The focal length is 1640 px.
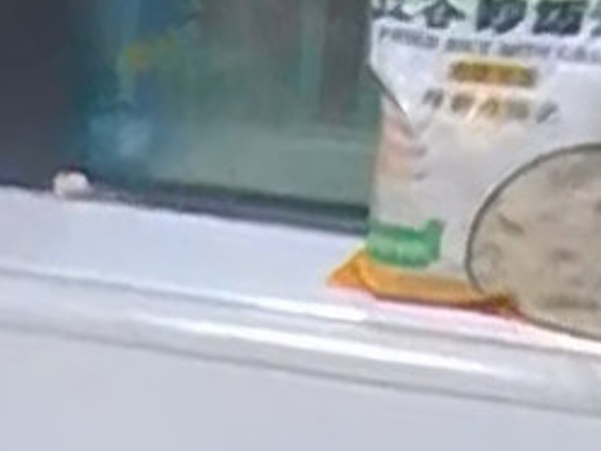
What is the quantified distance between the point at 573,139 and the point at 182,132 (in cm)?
22.7

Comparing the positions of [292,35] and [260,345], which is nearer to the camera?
[260,345]

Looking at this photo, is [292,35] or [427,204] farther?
[292,35]

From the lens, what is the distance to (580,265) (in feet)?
2.319

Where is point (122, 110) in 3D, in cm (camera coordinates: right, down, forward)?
(-9.1, -5.9, 83.3)

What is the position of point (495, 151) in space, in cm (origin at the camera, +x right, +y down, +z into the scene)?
(8.3, -3.1, 71.0)

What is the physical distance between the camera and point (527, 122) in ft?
2.310

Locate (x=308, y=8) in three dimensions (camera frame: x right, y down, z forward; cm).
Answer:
(0.4, -11.0, 83.4)

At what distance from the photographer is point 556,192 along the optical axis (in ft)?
2.310

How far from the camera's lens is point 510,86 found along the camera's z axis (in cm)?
70.1

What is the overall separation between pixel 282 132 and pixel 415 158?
160mm

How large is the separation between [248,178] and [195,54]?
0.076 m

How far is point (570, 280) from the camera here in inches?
27.90

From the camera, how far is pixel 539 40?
706 millimetres

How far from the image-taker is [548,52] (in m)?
0.700

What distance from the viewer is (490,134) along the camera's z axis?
71.0cm

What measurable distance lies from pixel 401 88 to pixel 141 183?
191 mm

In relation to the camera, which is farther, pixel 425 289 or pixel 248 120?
pixel 248 120

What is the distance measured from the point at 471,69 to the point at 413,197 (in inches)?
2.41

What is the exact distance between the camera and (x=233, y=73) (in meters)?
0.840

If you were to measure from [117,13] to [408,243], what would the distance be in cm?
19.5
